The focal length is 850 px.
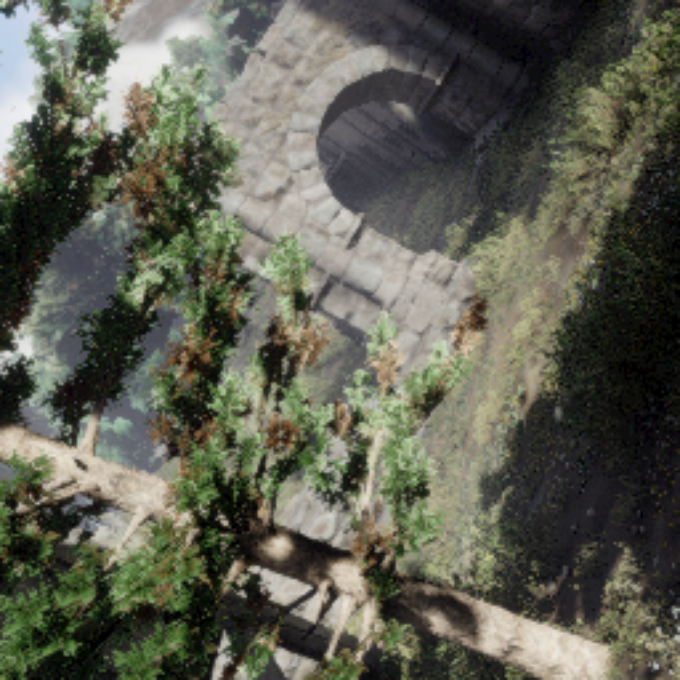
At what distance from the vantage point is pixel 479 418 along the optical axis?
12.8 meters

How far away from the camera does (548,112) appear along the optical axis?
16.3 m

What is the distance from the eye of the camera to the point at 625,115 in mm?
11090

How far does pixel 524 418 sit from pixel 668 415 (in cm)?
489

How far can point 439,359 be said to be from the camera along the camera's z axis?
649cm

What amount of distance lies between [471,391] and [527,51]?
8320 millimetres

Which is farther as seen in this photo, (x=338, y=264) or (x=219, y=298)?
(x=338, y=264)

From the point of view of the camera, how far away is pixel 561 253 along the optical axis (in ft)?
41.0

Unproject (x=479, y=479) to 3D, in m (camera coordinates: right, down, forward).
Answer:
(2.06, 1.91, 12.73)

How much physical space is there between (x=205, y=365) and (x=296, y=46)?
14.1 meters

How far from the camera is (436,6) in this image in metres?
18.3

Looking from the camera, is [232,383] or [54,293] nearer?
[232,383]

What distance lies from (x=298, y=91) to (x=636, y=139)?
985 cm

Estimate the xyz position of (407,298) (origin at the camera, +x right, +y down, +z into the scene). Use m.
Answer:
(1.46, -0.90, 18.04)

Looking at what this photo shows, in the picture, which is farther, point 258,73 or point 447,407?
point 258,73

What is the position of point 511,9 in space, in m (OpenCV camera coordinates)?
(3.48, -6.80, 16.44)

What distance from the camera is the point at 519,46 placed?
1826cm

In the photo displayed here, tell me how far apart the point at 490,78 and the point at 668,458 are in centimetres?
1329

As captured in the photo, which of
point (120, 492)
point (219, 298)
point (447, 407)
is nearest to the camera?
point (219, 298)

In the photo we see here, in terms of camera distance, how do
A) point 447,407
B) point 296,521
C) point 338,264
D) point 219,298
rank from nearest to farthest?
1. point 219,298
2. point 447,407
3. point 338,264
4. point 296,521

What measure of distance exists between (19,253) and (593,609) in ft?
17.6

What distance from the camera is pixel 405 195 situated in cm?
3240

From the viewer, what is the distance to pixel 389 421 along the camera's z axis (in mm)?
6810
